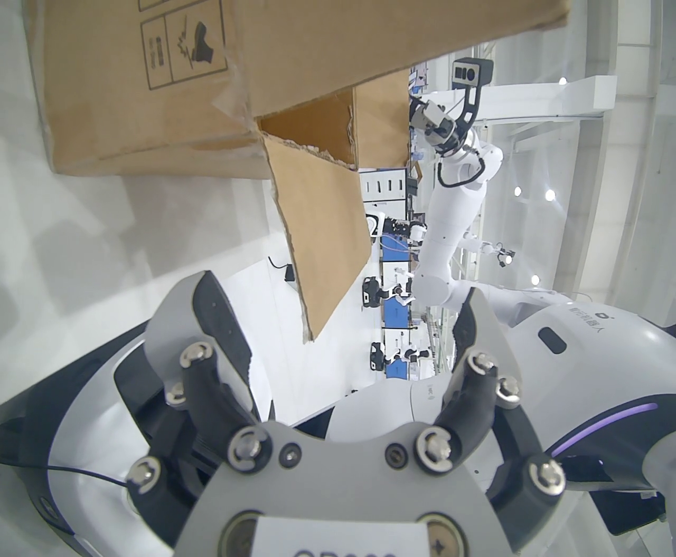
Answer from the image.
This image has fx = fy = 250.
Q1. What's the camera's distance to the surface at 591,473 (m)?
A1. 0.318 meters or so.

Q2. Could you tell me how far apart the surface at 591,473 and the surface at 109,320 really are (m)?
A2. Roughly 0.609 meters.

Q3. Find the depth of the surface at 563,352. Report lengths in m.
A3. Looks like 0.365 meters.

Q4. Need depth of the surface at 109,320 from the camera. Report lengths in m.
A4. Roughly 0.196 meters from the viewpoint.

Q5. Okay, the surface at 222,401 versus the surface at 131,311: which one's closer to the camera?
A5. The surface at 222,401.

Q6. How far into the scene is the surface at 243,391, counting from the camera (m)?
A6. Close to 0.086 meters.

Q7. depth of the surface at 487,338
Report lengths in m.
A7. The depth is 0.093 meters.

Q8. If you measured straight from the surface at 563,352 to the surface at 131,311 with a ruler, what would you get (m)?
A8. 0.545 meters

